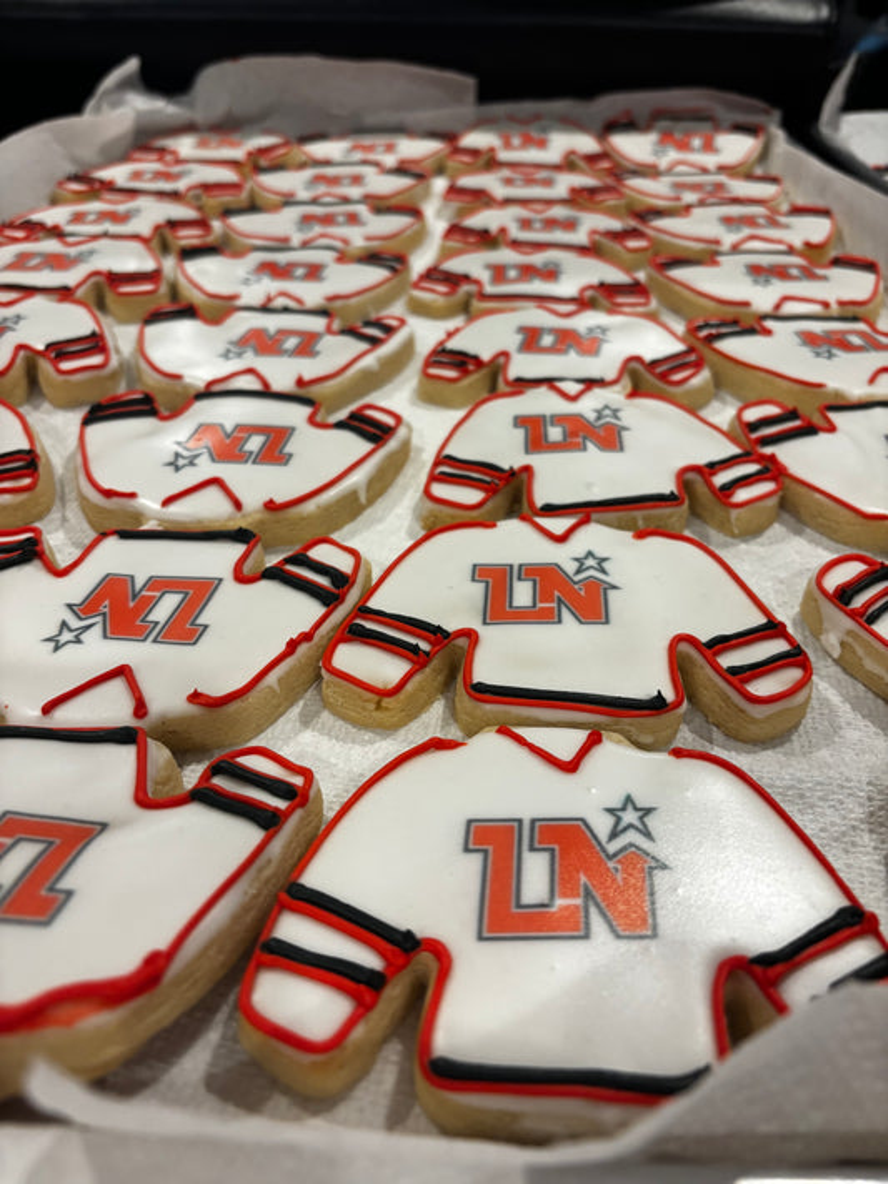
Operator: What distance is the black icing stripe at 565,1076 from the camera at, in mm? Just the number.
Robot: 179
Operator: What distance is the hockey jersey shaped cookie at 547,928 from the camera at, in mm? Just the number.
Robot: 195
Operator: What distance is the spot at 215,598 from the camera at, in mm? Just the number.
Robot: 253
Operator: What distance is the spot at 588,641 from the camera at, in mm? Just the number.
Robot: 242
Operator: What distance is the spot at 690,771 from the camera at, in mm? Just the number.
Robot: 217
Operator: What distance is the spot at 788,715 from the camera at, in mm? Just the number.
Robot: 239
